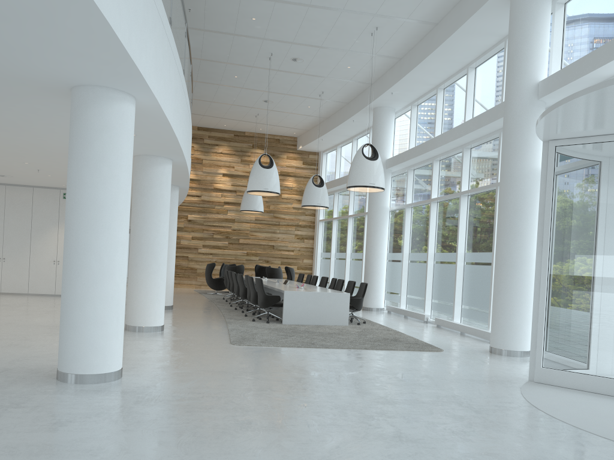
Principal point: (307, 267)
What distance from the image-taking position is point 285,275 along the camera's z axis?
2292 centimetres

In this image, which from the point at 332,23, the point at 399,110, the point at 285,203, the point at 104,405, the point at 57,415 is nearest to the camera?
the point at 57,415

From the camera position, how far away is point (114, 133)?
5579mm

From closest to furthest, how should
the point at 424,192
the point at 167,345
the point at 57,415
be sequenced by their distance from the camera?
1. the point at 57,415
2. the point at 167,345
3. the point at 424,192

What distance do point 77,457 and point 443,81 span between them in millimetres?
12609

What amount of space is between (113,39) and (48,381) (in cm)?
349

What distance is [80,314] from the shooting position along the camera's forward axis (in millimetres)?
5518

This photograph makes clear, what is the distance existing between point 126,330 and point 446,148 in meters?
8.35

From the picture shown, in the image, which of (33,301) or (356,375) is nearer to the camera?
(356,375)

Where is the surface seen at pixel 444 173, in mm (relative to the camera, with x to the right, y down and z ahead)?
(3496, -2371, 13569)

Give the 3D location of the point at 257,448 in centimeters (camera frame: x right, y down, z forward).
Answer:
(-37, 135, 393)

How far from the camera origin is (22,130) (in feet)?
25.7

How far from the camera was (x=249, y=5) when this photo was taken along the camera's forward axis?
11172 millimetres

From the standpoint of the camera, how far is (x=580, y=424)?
16.5 feet

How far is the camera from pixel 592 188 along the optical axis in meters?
6.52

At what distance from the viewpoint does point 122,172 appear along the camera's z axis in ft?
18.7

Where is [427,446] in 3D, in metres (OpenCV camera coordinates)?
(0.95, 1.42, 4.19)

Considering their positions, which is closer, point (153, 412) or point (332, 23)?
point (153, 412)

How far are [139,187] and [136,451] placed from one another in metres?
6.41

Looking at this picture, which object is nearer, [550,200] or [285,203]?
[550,200]

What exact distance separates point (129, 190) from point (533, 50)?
22.9 ft

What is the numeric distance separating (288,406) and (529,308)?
5.45 meters

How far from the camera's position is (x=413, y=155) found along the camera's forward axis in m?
14.1
